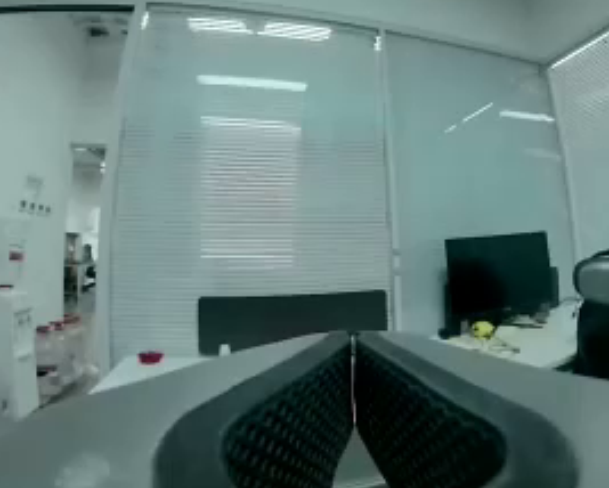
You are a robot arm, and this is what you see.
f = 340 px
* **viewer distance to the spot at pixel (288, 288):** 4.9ft
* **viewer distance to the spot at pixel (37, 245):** 8.1ft
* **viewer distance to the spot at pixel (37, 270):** 8.1ft
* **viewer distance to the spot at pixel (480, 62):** 5.6ft
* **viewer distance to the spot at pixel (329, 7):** 5.0ft
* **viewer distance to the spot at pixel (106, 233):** 4.3ft
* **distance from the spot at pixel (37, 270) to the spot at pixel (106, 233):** 5.7ft
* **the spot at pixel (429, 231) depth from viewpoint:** 5.3ft
